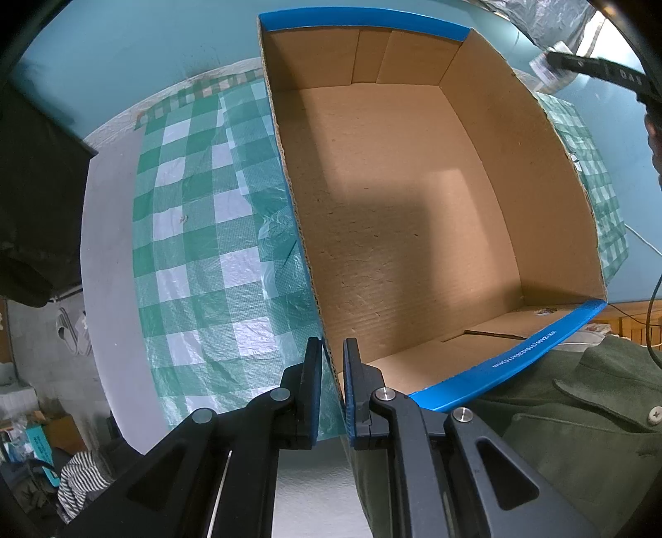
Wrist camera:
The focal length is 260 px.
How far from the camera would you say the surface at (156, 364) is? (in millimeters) I'd estimate 190 mm.
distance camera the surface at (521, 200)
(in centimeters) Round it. Roughly 19 cm from the viewpoint.
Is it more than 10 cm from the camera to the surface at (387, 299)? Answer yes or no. Yes.
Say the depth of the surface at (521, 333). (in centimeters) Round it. Close to 14 cm.
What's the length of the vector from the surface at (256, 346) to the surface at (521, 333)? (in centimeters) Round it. The distance is about 21 cm.
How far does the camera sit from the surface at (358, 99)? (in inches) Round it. Roughly 9 in.
